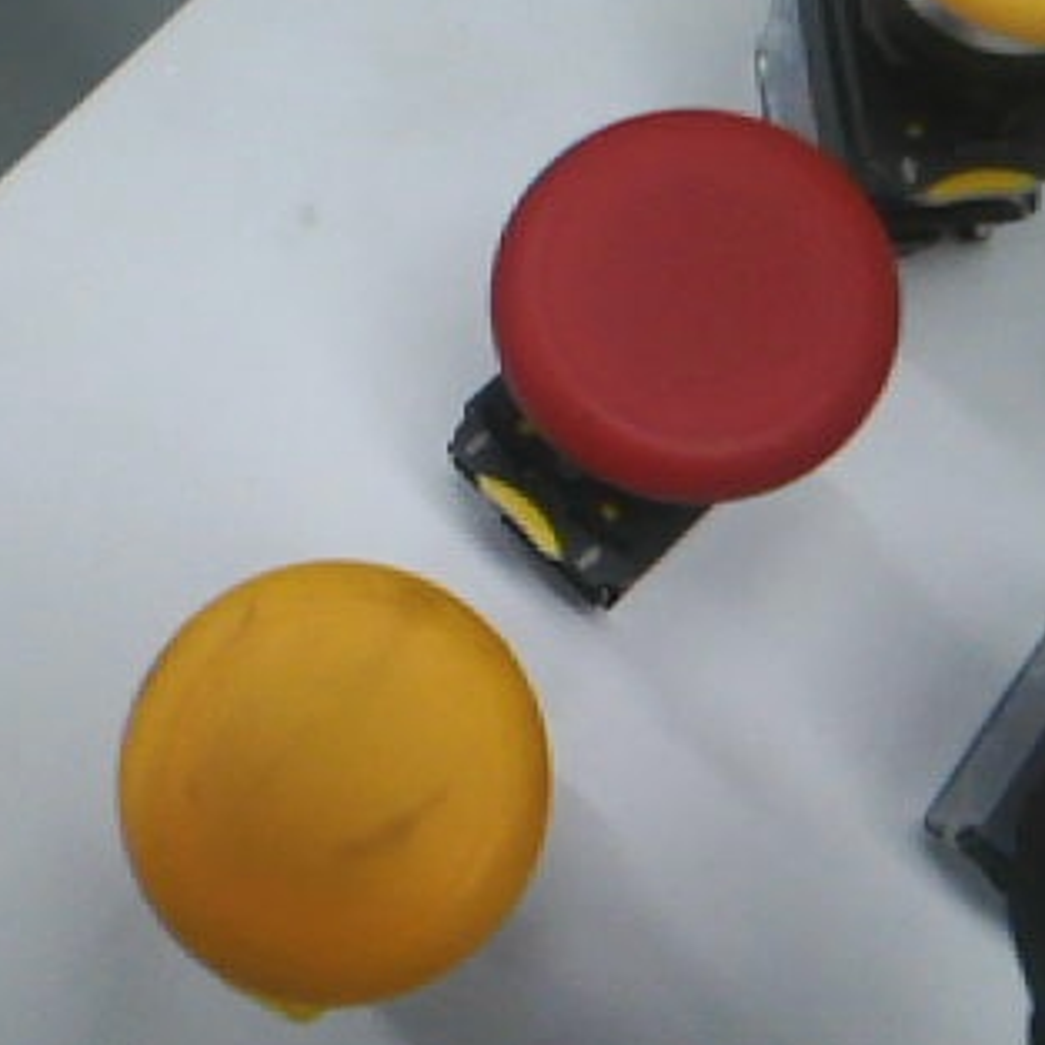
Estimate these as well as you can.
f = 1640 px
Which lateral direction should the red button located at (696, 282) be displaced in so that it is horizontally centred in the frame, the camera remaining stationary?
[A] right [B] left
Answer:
B
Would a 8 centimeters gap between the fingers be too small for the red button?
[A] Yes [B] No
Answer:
B
